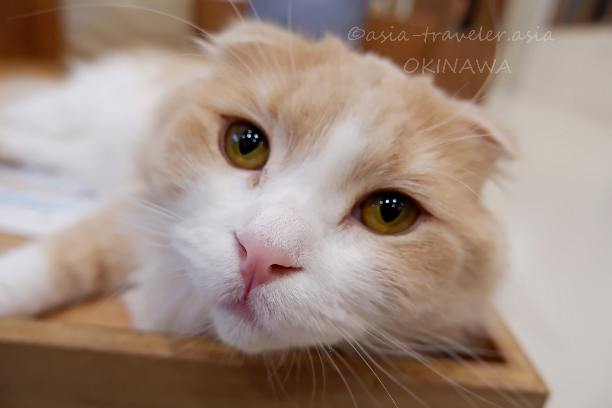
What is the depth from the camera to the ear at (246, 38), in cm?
17.4
